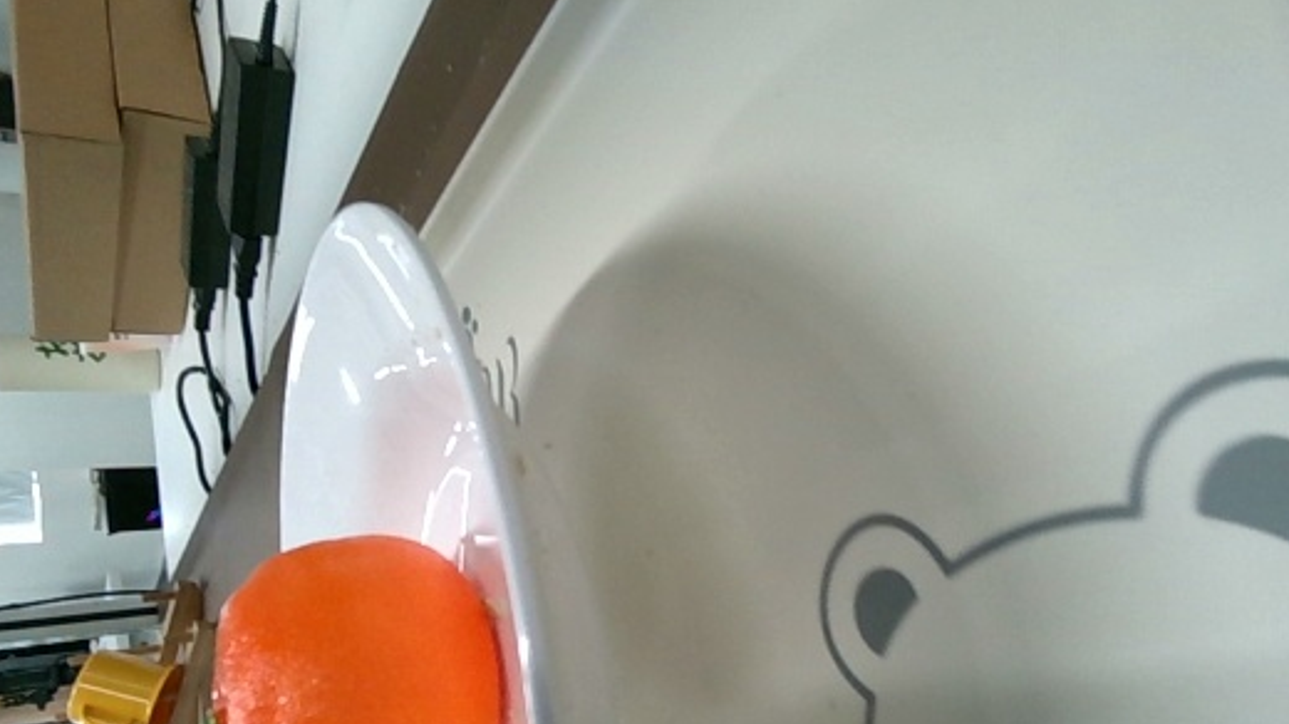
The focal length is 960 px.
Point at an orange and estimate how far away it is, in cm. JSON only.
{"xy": [353, 648], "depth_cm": 19.8}
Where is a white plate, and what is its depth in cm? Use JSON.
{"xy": [397, 445], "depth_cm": 24.3}
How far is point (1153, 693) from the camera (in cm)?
13.5
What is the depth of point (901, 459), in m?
0.172
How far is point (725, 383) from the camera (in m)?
0.212
